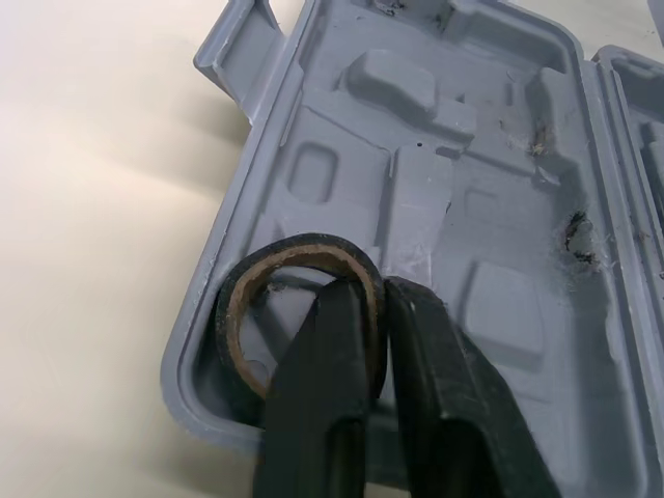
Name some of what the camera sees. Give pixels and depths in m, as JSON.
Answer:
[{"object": "tape roll", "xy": [301, 250], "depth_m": 0.097}]

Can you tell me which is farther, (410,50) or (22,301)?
(410,50)

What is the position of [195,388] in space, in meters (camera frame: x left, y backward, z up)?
(0.027, -0.081, -0.027)

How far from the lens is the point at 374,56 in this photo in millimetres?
144

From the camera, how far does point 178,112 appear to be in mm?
137

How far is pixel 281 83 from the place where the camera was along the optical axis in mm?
124

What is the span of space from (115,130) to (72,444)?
90 millimetres

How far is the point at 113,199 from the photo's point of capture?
0.117m

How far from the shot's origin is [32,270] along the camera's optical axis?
0.103 metres

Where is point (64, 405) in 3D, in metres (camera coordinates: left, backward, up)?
(0.060, -0.091, -0.034)

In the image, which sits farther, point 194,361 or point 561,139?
point 561,139

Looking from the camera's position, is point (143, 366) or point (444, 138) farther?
point (444, 138)

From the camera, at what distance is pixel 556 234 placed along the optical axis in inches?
5.70

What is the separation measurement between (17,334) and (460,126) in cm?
14.6

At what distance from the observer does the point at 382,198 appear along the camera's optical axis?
0.127 m

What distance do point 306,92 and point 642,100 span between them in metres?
0.170

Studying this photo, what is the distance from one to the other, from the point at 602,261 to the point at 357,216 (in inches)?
3.06

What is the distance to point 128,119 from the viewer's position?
0.427 ft
